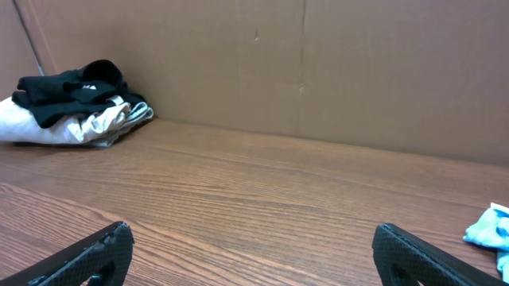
Does reaching the light blue fabric garment near column 488, row 231 mean moving the hand left or right?
Right
Report the distance the light blue fabric garment near column 488, row 231 lies ahead of the fingertips along the gripper's heading. (in mm)
174 millimeters
